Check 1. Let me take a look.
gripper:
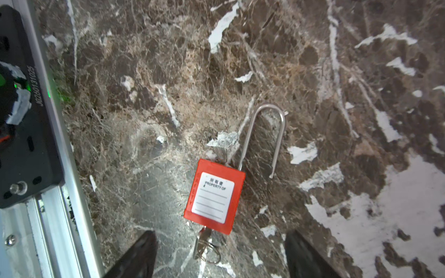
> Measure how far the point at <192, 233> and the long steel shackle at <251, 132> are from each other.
About 9.7 cm.
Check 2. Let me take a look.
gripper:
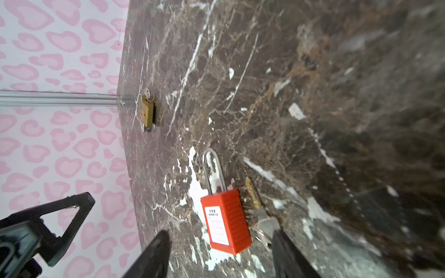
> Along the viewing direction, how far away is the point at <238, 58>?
About 14.5 cm.
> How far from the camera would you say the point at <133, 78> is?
About 43.2 cm.
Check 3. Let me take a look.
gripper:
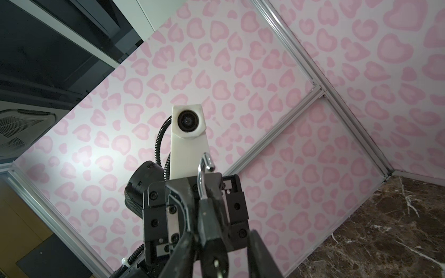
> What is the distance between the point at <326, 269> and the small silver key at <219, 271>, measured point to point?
About 67.6 cm.
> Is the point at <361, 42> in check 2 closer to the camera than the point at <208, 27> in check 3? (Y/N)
Y.
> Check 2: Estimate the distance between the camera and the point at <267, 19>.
About 12.0 cm.
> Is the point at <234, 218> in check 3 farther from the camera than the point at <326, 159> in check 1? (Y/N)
Y.
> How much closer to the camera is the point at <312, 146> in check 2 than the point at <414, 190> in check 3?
45.6 cm.
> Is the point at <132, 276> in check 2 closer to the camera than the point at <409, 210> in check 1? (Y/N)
Y.
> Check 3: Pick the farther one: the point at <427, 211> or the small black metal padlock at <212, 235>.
The point at <427, 211>.
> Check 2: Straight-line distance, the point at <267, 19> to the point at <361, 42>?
About 6.1 cm.
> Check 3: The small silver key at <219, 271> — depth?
About 7.3 cm.
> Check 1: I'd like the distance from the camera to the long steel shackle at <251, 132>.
About 14.8 cm.
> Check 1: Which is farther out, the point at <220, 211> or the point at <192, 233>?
The point at <192, 233>.
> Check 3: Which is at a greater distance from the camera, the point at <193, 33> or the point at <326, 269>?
The point at <193, 33>.
